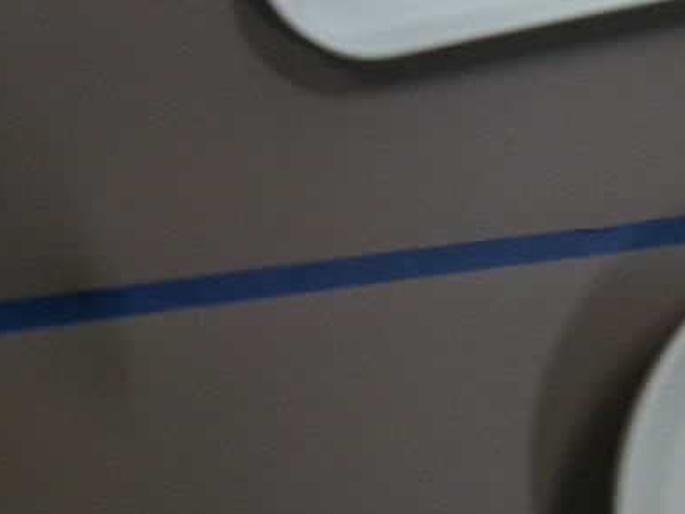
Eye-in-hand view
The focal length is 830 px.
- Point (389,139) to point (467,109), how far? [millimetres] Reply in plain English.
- Point (389,139) and point (467,109) sit about 30 mm from each other.
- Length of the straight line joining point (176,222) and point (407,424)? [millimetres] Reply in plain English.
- The Euclidean distance from point (176,222) to point (407,424) measures 106 mm.
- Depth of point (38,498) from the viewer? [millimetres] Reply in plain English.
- From the viewpoint of this photo, point (38,498) is 257 mm away.
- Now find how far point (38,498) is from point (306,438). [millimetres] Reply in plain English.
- The segment joining point (306,438) and point (38,498) has a length of 91 mm.
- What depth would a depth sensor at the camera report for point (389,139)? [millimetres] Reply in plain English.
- In this image, the depth of point (389,139) is roughly 288 mm.
